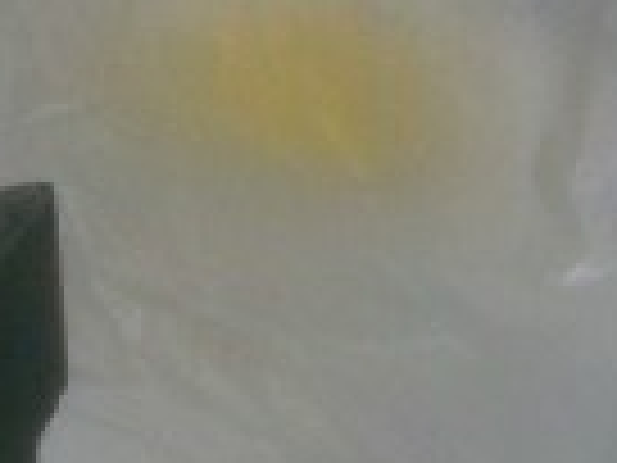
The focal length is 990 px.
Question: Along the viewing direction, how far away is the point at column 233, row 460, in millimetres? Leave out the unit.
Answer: 252

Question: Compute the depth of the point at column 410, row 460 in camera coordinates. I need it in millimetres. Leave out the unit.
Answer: 247

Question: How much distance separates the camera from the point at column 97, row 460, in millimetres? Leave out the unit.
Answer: 254

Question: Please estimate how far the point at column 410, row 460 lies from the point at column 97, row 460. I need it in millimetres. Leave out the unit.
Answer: 79

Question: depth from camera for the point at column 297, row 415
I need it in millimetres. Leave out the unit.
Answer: 253

